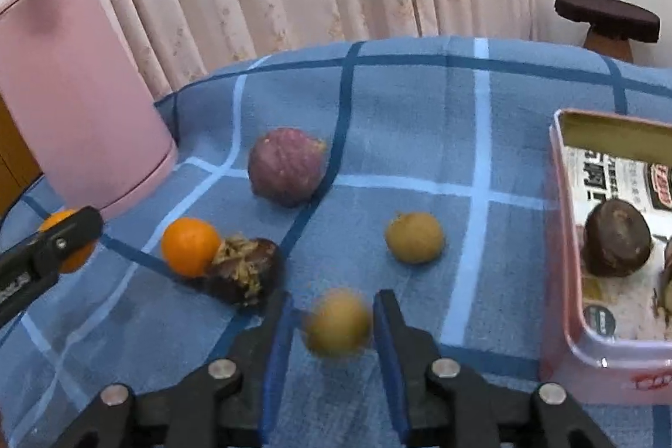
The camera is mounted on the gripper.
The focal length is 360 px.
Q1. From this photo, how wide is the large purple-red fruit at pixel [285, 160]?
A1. 4.7 cm

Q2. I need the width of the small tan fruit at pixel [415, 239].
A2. 2.9 cm

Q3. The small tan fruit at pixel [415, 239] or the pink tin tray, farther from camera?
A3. the small tan fruit

